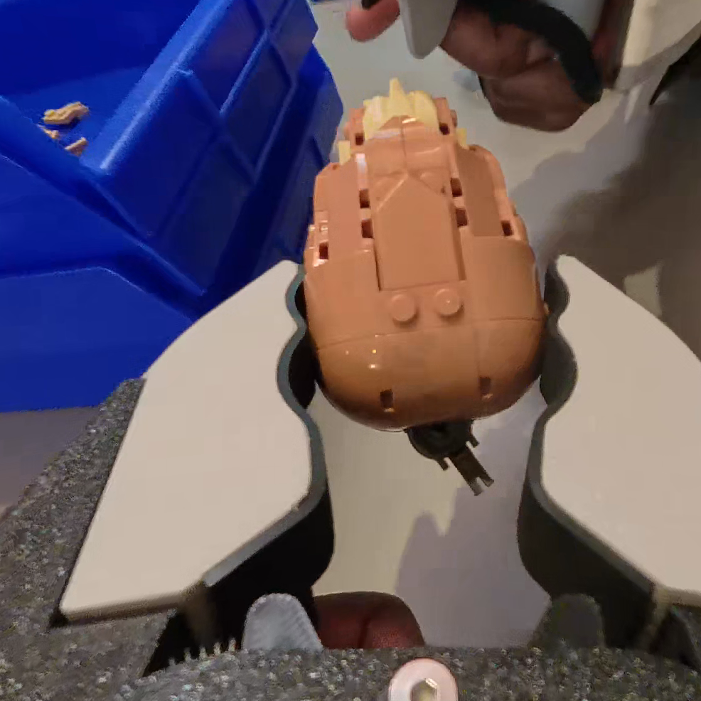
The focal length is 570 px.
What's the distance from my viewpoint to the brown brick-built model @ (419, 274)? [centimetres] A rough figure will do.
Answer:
About 10 cm.
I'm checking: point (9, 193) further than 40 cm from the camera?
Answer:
No.
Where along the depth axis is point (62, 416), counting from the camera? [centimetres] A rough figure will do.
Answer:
About 31 cm.
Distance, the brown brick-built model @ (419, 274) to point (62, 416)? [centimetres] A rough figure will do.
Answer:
About 26 cm.
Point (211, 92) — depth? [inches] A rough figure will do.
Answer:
About 9 in.
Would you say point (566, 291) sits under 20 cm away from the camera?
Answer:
Yes.
